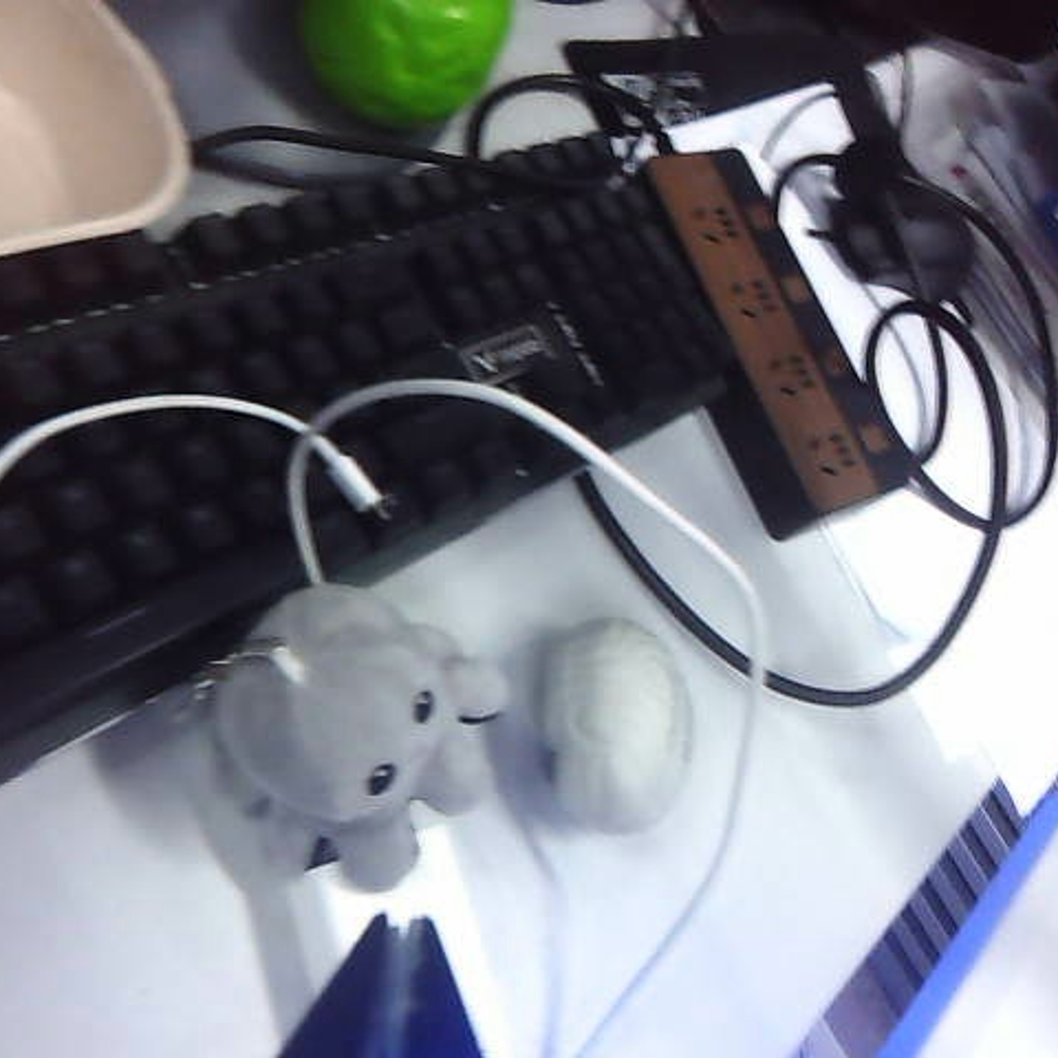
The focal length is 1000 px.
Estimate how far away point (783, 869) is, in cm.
40.1
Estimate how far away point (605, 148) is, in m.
0.452
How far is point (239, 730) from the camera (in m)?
0.255
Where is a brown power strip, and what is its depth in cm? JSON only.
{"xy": [779, 331], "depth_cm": 48.2}
